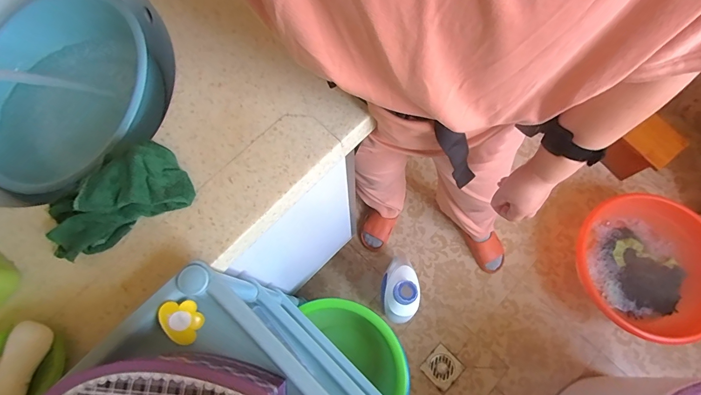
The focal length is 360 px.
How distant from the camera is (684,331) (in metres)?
1.00

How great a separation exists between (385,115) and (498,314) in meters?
0.96

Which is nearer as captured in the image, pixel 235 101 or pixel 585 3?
pixel 585 3

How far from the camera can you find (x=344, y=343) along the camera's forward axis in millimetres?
999

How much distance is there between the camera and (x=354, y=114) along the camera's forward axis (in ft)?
1.47

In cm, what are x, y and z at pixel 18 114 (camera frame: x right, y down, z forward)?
(-52.9, -13.3, 58.1)

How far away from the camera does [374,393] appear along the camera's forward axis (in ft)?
2.11

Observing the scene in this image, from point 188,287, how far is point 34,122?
46.7cm

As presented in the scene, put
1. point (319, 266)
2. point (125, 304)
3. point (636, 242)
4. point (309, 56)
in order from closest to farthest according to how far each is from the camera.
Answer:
point (309, 56)
point (125, 304)
point (319, 266)
point (636, 242)

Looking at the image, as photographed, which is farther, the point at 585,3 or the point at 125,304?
the point at 125,304

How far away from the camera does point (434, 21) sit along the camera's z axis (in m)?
0.25

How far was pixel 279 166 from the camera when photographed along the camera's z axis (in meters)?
0.43

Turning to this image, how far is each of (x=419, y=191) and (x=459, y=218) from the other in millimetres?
207

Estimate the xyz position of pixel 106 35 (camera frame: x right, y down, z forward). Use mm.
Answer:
(-404, -268, 604)

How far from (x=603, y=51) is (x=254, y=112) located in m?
0.36

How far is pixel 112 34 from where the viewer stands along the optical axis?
1.966ft

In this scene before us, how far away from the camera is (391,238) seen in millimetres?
1218

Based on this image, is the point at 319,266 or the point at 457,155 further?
the point at 319,266

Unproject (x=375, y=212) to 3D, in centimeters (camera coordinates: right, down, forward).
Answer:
(8.4, 5.1, 118.2)

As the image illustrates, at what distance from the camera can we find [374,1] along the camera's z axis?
241 mm

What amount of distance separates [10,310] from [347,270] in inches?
34.68

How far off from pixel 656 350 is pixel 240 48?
4.651ft

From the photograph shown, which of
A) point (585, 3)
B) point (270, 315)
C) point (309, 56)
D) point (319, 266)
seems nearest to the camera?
point (585, 3)
